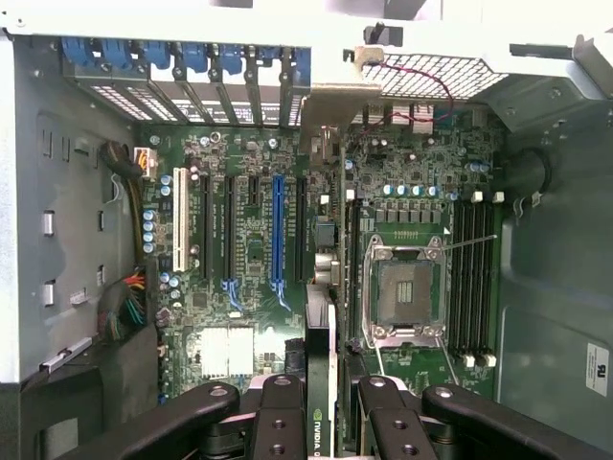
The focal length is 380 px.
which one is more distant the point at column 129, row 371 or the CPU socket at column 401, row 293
CPU socket at column 401, row 293
